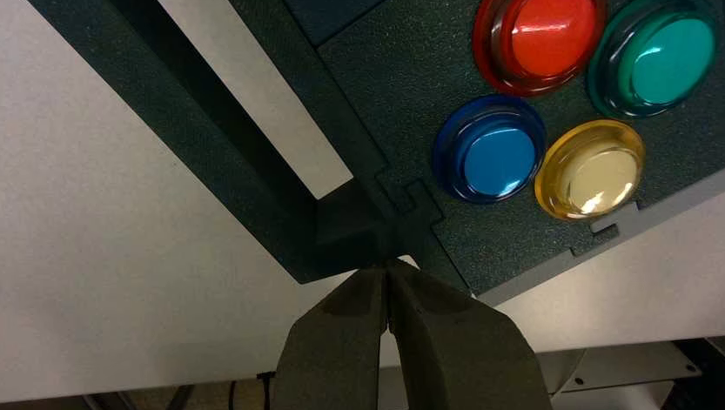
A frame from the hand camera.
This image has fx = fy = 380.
What distance separates the end handle at pixel [252, 178] from the camera? (Unit: meters)
Answer:
0.106 metres
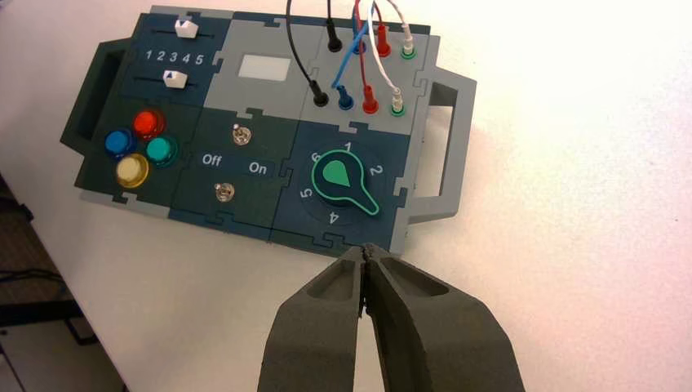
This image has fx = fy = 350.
What distance separates the toggle switches at pixel [224, 191] from the camera? (Unit: meters)
Answer:
0.308 metres
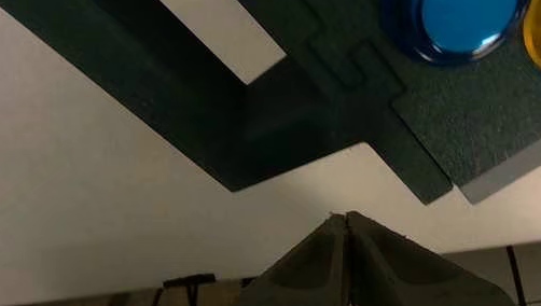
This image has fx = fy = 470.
What distance separates the point at [166, 208] from the camera? (Unit: meters)
Answer:
0.251 metres
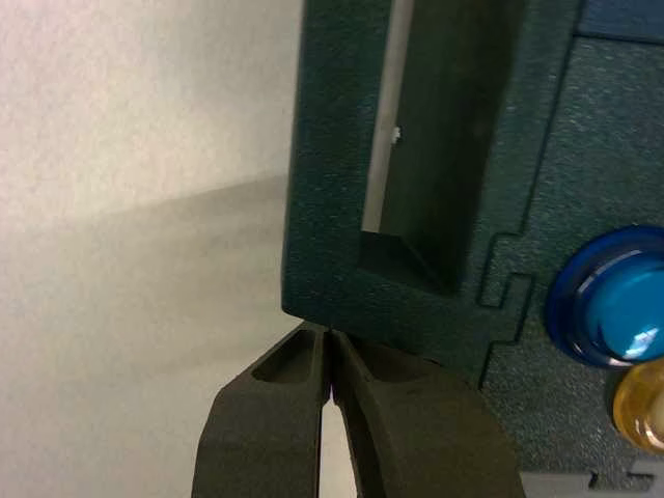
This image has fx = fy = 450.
What distance separates the point at [504, 451] from the camera? (Unit: meters)
Answer:
0.072 metres
